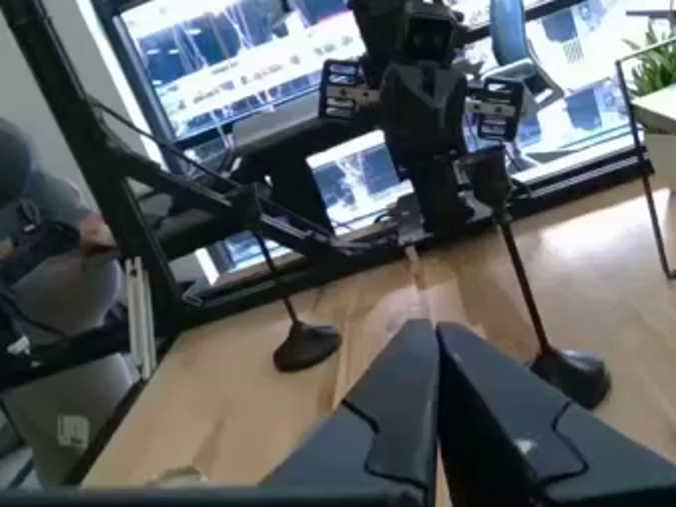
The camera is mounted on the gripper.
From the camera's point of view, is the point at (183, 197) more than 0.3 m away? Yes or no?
yes
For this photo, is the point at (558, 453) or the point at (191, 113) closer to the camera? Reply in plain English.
Comparing the point at (558, 453) with the point at (191, 113), the nearer to the camera is the point at (558, 453).
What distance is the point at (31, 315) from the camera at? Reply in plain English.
From the lens, the point at (31, 315) is about 0.891 m away.
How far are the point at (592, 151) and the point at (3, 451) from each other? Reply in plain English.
The distance separating the point at (592, 151) and the point at (3, 451) is roughly 3.004 m.
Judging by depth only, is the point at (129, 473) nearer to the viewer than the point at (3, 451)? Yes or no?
yes
